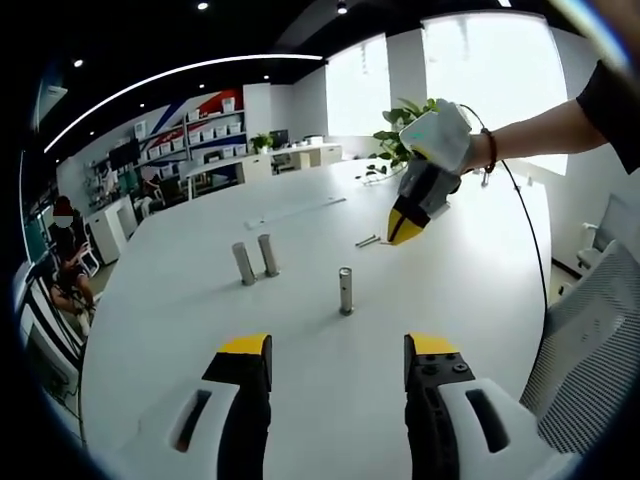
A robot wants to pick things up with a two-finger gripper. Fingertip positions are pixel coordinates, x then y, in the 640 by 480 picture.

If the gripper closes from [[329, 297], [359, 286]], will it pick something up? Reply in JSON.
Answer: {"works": true}

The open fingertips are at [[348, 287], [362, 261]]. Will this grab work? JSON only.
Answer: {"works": false, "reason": "finger_hits_object"}

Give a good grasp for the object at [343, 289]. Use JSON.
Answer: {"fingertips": [[336, 305], [355, 281]]}

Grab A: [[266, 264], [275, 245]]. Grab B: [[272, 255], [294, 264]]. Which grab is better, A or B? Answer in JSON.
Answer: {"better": "A", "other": "finger_hits_object"}

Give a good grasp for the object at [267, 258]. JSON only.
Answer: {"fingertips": [[258, 251], [277, 258]]}

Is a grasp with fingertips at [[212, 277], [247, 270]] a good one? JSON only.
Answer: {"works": false, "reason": "slips"}

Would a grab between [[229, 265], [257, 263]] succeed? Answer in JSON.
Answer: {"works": true}

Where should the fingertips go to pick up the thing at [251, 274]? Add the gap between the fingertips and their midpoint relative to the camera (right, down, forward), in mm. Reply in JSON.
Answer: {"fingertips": [[231, 267], [255, 259]], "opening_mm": 40, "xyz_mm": [-132, 29, 293]}

